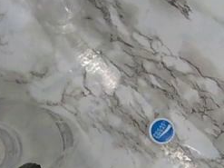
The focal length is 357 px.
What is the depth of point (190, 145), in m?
0.408
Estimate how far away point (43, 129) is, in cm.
23.8
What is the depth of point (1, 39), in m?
0.385
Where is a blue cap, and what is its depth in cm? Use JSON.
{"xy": [161, 131], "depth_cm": 40.2}
